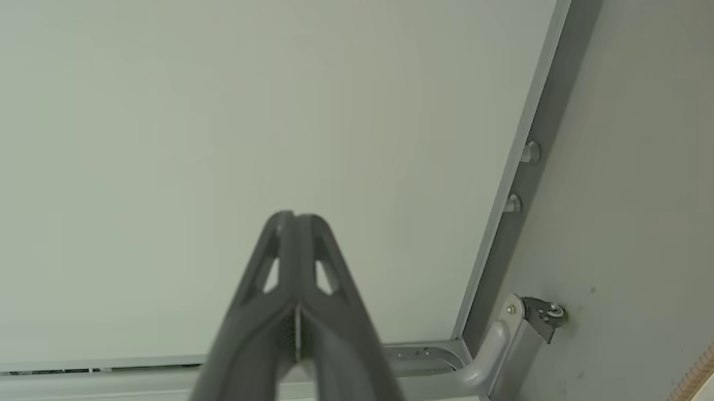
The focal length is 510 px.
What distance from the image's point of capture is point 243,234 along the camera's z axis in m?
0.79

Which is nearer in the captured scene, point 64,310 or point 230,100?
point 230,100

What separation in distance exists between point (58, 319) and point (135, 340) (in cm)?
13.6

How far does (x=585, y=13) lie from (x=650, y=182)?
0.856 ft

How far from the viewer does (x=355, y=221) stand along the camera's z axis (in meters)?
0.82

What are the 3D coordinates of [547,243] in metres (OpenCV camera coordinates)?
(0.298, 0.068, 0.859)

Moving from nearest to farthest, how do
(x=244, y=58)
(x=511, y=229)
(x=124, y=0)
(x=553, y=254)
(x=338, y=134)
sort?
(x=124, y=0) → (x=244, y=58) → (x=338, y=134) → (x=553, y=254) → (x=511, y=229)

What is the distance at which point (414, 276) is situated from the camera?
91.7 centimetres

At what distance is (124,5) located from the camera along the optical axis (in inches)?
22.40

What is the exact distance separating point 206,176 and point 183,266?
0.17 metres

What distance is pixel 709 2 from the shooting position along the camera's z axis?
569 mm

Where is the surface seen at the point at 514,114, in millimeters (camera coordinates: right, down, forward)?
(224, -125, 769)

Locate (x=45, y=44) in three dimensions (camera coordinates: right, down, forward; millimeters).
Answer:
(-383, -193, 568)

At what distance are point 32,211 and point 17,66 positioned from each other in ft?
0.72

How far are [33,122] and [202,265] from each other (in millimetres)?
334

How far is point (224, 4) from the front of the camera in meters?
0.60

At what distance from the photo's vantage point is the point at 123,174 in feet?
2.25

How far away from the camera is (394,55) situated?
680mm

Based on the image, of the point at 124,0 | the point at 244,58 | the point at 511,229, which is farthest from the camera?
the point at 511,229

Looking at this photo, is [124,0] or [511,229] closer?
[124,0]

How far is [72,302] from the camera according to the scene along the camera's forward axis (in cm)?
77.9

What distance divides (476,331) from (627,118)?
1.756 ft

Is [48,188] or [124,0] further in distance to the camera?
[48,188]
